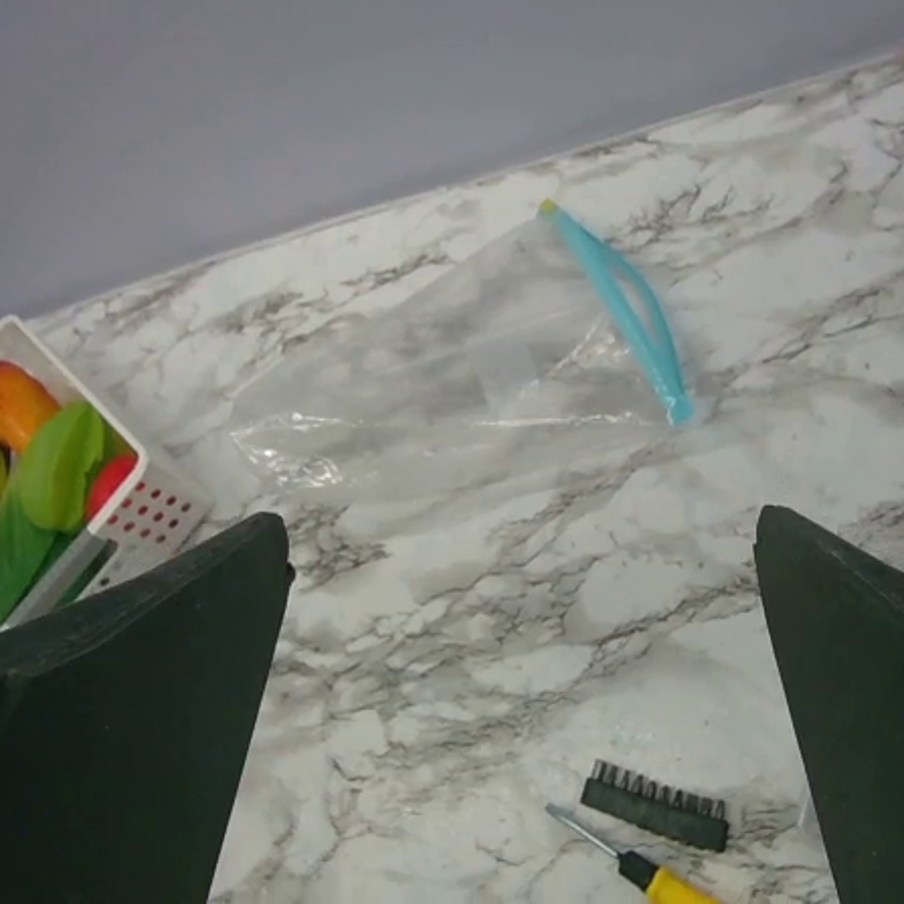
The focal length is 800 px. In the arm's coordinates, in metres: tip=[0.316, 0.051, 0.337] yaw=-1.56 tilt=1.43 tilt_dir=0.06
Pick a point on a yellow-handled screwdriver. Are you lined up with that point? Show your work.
Yellow-handled screwdriver: pixel (648, 872)
Spot straight below the gripper: (765, 762)
Offset right in the image ~ -0.063 m
Offset up in the image ~ -0.047 m
Image right, in the arm's axes = (cos(yaw), sin(yaw)) = (cos(-1.56), sin(-1.56)) = (0.011, -1.000)
Image up, in the arm's axes = (-sin(yaw), cos(yaw)) = (1.000, 0.011)
Move = offset right * image right + offset up * image up = -0.063 * (0.011, -1.000) + (-0.047) * (1.000, 0.011) = (-0.048, 0.062) m
Target = tip + move = (0.316, 0.051) + (-0.048, 0.062) = (0.268, 0.113) m
Distance to move = sqrt((-0.048)**2 + 0.062**2) = 0.078 m
Lined up (within 0.02 m)? 0.078 >= 0.02, so no
